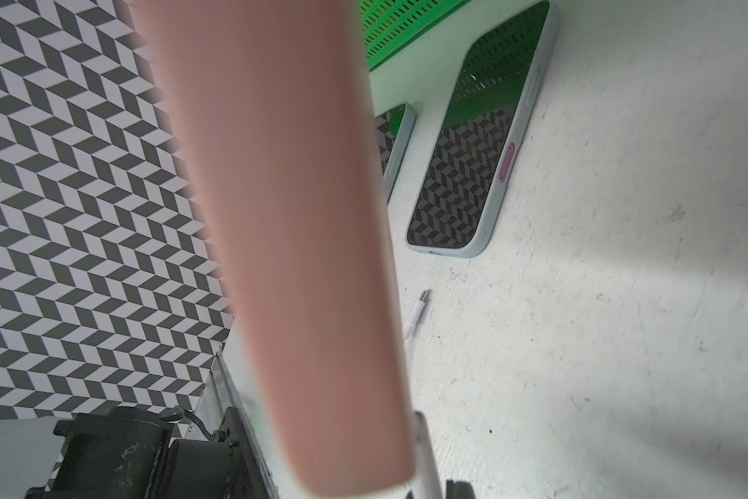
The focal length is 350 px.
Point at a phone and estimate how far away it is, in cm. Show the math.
Pixel: (490, 109)
Edges: (441, 254), (521, 11)
Size in pixels = sqrt((521 - 441)^2 + (254 - 11)^2) = 256 px
Real size: about 15.0 cm
Depth = focal length * real size / size in pixels = 350 * 15.0 / 256 = 20.5 cm
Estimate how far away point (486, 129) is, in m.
0.21
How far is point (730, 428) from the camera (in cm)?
10.3
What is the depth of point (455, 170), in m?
0.22
